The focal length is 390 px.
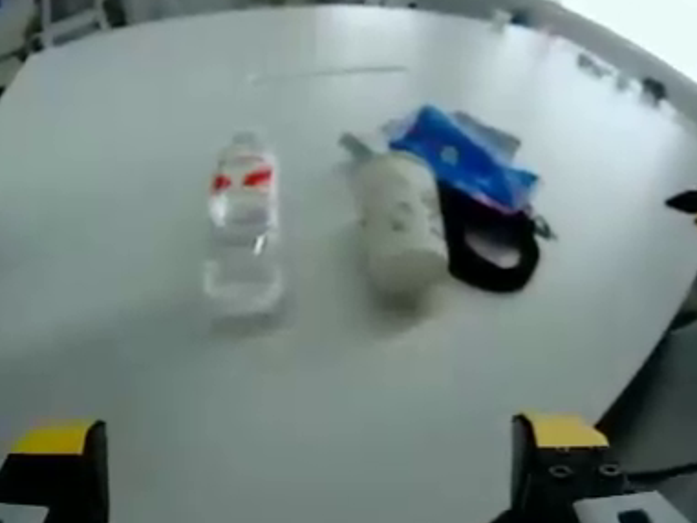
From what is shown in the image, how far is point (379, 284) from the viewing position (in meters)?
0.262

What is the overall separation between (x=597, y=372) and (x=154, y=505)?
0.314m

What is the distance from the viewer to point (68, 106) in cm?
43.3

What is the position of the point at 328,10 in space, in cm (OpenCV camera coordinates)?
(-3.6, -74.3, 97.8)

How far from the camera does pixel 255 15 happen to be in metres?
0.859

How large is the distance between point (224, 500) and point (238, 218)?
0.567ft

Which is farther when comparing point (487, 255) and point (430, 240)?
point (487, 255)

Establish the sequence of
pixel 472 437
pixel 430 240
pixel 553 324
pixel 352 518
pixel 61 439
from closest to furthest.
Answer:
1. pixel 61 439
2. pixel 352 518
3. pixel 472 437
4. pixel 430 240
5. pixel 553 324

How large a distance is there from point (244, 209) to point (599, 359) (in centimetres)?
29.5

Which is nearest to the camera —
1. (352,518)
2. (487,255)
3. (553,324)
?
(352,518)

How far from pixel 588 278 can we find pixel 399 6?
3.083 metres

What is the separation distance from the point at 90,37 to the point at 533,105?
3.466 ft

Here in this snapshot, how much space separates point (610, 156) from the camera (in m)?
0.547

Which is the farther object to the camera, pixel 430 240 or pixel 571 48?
pixel 571 48

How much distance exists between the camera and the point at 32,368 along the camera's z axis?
0.186 metres

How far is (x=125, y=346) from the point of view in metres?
0.214

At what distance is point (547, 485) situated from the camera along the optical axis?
0.065 m

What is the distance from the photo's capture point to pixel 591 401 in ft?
0.767

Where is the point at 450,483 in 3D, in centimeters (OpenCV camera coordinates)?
(6.2, 12.4, 18.9)

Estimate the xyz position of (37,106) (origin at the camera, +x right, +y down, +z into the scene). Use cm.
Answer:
(-48.7, -25.2, 43.5)

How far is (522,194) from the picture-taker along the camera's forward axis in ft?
1.047

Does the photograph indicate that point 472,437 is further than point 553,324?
No

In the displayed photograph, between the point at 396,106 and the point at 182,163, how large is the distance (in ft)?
0.988
